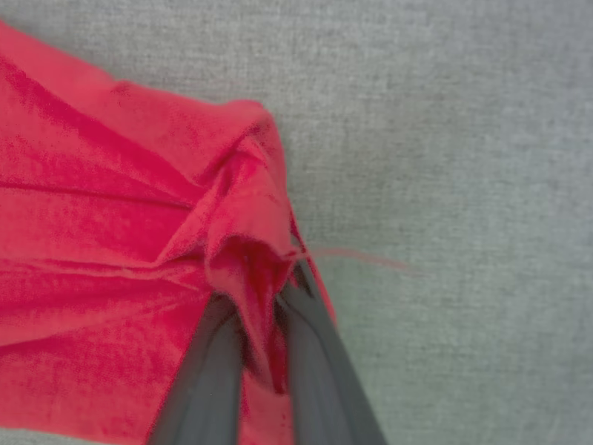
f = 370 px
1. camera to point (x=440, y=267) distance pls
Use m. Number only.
0.120
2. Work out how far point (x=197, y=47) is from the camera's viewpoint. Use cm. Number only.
10.9
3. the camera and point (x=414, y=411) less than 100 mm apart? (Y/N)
N
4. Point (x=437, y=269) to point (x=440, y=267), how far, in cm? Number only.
0.1
